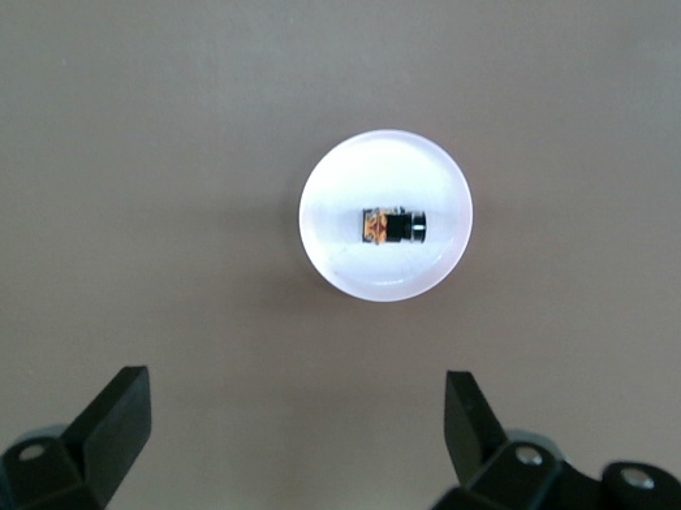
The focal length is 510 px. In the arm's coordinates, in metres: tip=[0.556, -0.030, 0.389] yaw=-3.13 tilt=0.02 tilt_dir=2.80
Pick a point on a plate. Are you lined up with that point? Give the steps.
Plate: pixel (379, 168)
Where the gripper would land: (315, 211)
Error right in the picture: about 0.070 m
Error up in the picture: about 0.045 m
Picture right, in the arm's axes = (cos(yaw), sin(yaw)) = (cos(-3.13), sin(-3.13)) = (-1.000, -0.012)
Picture up, in the arm's axes = (-sin(yaw), cos(yaw)) = (0.012, -1.000)
Move = error right * picture right + error up * picture up = 0.070 * (-1.000, -0.012) + 0.045 * (0.012, -1.000) = (-0.069, -0.046) m
Target = tip + move = (0.556, -0.030) + (-0.069, -0.046) = (0.487, -0.076) m
Length of the move = sqrt((-0.069)^2 + (-0.046)^2) = 0.083 m
Lined up (within 0.02 m)? 0.083 >= 0.02, so no
